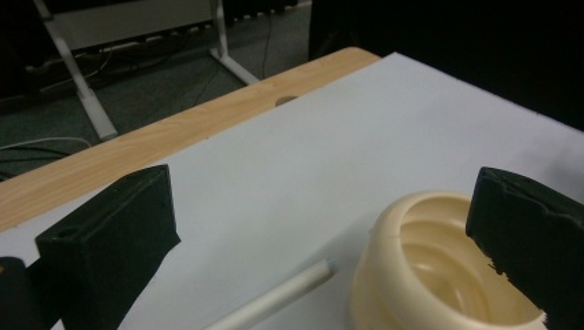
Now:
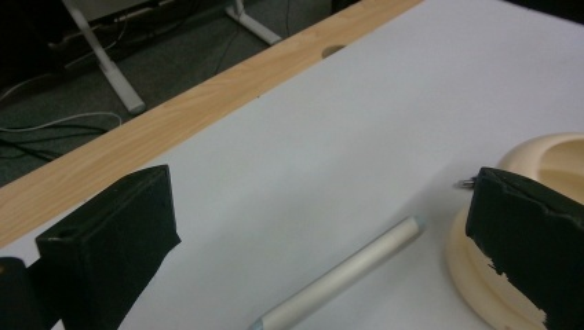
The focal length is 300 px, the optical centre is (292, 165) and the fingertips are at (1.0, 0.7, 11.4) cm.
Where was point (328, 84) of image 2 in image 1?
[273, 131]
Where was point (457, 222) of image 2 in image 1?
[359, 267]
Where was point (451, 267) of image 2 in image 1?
[350, 309]
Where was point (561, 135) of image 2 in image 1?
[433, 191]
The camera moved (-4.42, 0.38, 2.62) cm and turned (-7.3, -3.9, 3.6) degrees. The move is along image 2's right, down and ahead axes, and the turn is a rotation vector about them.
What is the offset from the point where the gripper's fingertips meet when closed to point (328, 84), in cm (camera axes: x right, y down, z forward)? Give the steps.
Match in image 1: (273, 131)
Lens distortion: small
With the camera's turn undone = (273, 131) rotated by (7.3, 3.9, -3.6) degrees = (290, 92)
Parallax in x = 290 - 328 = -38 px
Pixels from centre = 290 - 292 = -2 px
Depth = (focal length * move right - pixels from centre * move ahead) / parallax = (300 * (-4.42) - (-2) * 2.62) / (-38) = (-1326 - (-5.24)) / (-38) = -1320.76 / (-38) = 34.8 cm
Right of the camera = (x - centre x) * depth / focal length = (328 - 292) * 34.8 / 300 = 4.2 cm
Down from the camera = (y - centre y) * depth / focal length = (84 - 165) * 34.8 / 300 = -9.4 cm
From the fingertips = (right, down, depth) - fingertips = (4.2, -9.4, 34.8) - (1.0, 0.7, 11.4) = (3.2, -10.1, 23.4) cm
Between the fingers? no
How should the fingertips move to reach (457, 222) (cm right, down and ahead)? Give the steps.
Match in image 1: (359, 267)
Lens distortion: small
With the camera's turn undone = (359, 267) rotated by (7.3, 3.9, -3.6) degrees = (383, 222)
Parallax in x = 383 - 457 = -74 px
Pixels from centre = 383 - 292 = 91 px
Depth = (focal length * move right - pixels from centre * move ahead) / parallax = (300 * (-4.42) - 91 * 2.62) / (-74) = (-1326 - 238.42) / (-74) = -1564.42 / (-74) = 21.1 cm
Right of the camera = (x - centre x) * depth / focal length = (457 - 292) * 21.1 / 300 = 11.6 cm
Down from the camera = (y - centre y) * depth / focal length = (222 - 165) * 21.1 / 300 = 4.0 cm
From the fingertips = (right, down, depth) - fingertips = (11.6, 4.0, 21.1) - (1.0, 0.7, 11.4) = (10.6, 3.3, 9.7) cm
Between the fingers? no
